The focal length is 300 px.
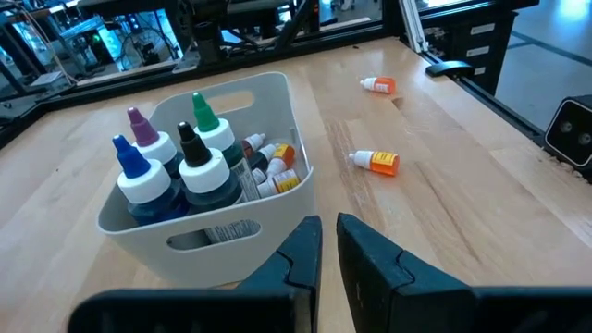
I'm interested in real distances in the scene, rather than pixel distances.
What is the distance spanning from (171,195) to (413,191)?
0.194m

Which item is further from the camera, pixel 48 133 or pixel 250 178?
pixel 48 133

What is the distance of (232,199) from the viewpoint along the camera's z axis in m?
0.184

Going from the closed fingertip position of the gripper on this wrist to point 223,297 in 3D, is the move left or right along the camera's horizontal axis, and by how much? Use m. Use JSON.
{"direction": "left", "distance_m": 0.019}

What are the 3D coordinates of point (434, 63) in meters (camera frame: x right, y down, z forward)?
(0.208, -0.163, 0.456)

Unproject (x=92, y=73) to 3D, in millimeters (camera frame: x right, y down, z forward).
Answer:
(-2518, -1174, 3619)

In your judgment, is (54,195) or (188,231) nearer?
(188,231)

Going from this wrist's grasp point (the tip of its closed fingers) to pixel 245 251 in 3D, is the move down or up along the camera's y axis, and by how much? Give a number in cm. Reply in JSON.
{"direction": "down", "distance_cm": 3.4}

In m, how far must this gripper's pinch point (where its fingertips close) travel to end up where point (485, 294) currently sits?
0.077

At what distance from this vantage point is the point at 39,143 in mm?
494

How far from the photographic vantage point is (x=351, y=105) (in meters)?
0.398

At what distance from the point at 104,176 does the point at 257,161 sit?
21.6 centimetres

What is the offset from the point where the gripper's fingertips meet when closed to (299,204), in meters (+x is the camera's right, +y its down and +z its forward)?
(-0.010, 0.002, 0.072)

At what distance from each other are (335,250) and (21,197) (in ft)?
1.327

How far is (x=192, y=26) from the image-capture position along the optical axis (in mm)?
556

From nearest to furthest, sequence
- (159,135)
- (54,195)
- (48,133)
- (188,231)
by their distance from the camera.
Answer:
(188,231) → (159,135) → (54,195) → (48,133)

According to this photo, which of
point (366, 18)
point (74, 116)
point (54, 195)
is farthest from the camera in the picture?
point (366, 18)

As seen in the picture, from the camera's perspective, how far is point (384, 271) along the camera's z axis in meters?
0.063

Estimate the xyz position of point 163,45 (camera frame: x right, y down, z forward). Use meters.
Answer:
(-1.353, -1.242, 2.980)

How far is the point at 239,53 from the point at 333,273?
20.49 inches

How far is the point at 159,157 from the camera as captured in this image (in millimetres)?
205

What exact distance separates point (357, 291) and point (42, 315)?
27.7cm

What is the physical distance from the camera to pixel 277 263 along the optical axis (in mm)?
68

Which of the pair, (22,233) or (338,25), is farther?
(338,25)

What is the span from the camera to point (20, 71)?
3439 millimetres

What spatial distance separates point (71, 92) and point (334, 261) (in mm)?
690

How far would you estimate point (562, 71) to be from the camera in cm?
181.2
